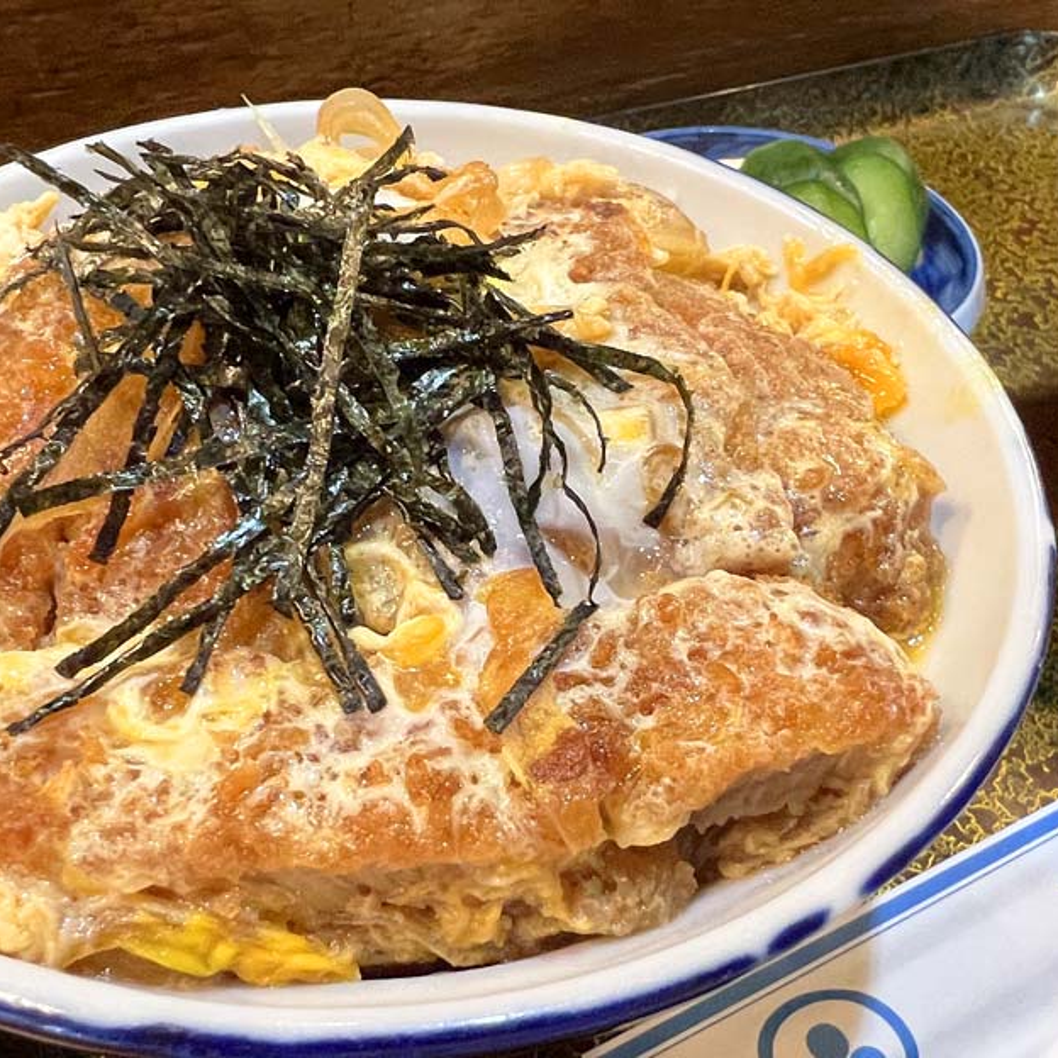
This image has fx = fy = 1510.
Query: Find the depth of the small blue dish. (Unit: centimeters) Digits only.
Result: 28.8
